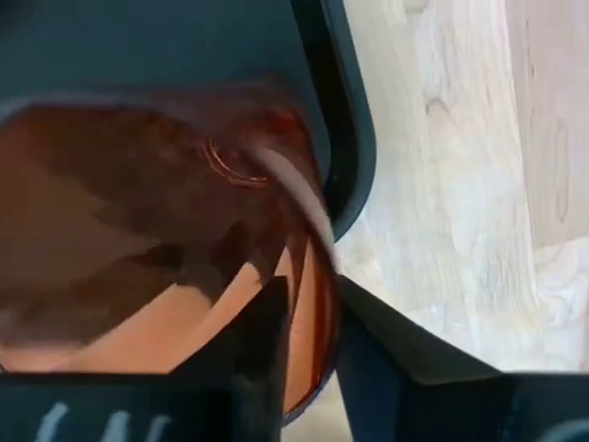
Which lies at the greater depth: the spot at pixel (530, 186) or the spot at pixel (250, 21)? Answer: The spot at pixel (530, 186).
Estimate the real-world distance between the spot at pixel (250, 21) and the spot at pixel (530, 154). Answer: ~17.0cm.
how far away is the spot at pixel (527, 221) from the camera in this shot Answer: ~24.6cm.
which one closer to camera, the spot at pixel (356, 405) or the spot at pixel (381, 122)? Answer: The spot at pixel (356, 405).
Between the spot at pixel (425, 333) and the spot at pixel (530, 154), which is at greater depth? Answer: The spot at pixel (530, 154).
